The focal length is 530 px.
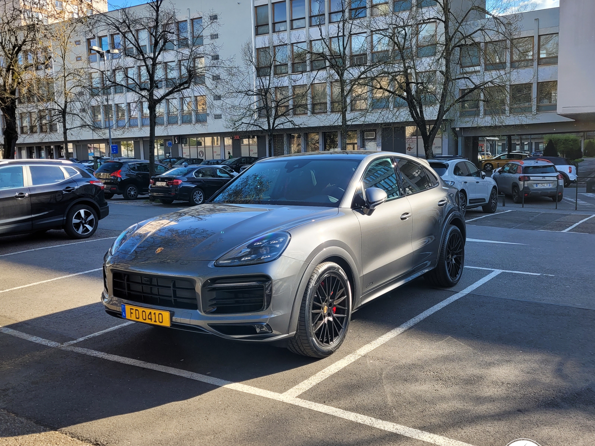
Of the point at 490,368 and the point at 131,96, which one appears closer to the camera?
the point at 490,368

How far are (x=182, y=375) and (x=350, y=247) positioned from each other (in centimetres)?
169

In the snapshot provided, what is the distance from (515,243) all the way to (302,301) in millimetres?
7480

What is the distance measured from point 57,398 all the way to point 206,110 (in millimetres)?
47881

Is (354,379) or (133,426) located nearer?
(133,426)

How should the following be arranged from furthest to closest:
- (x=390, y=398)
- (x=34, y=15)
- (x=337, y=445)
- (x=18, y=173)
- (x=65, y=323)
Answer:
(x=34, y=15), (x=18, y=173), (x=65, y=323), (x=390, y=398), (x=337, y=445)

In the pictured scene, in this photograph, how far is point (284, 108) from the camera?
1597 inches

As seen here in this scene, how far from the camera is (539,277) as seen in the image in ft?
23.5

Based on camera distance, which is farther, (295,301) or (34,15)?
(34,15)

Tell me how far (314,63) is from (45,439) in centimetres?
4085

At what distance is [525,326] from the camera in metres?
5.10

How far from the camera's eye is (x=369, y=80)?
22.5m

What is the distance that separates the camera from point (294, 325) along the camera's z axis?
3947 mm

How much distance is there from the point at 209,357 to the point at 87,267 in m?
4.59

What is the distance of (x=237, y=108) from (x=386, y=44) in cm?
2195

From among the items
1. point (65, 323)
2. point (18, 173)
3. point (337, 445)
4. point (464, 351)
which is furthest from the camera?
point (18, 173)

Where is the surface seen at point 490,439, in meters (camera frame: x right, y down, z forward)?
(1.11, 1.25, 3.06)

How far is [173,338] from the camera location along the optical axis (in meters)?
4.90

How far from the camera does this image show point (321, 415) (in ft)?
11.1

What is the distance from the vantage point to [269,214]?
176 inches

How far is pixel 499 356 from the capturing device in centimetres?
433

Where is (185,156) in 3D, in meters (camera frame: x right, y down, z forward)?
(-11.34, -6.82, 53.24)

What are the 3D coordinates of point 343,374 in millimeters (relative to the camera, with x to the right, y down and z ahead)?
(346, 1151, 4023)
